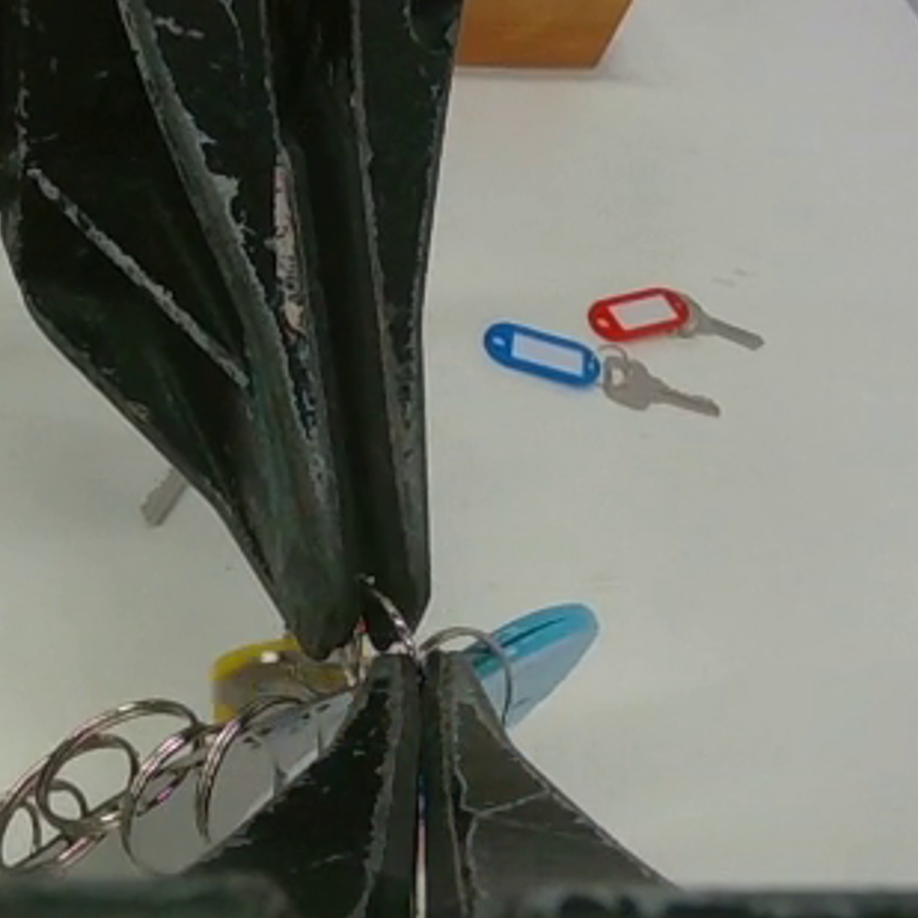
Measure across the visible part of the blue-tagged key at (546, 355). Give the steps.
Physical size: about 4.9 cm
Edges: (484, 338), (601, 371)
Apparent size = sqrt((601 - 484)^2 + (371 - 338)^2) = 122 px
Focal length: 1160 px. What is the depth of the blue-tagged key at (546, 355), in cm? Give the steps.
Depth = focal length * physical size / apparent size = 1160 * 4.9 / 122 = 46.6 cm
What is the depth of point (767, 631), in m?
0.43
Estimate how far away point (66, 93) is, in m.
0.15
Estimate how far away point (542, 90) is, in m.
0.55
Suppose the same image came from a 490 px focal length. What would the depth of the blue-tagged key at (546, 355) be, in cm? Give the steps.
Depth = focal length * physical size / apparent size = 490 * 4.9 / 122 = 19.7 cm
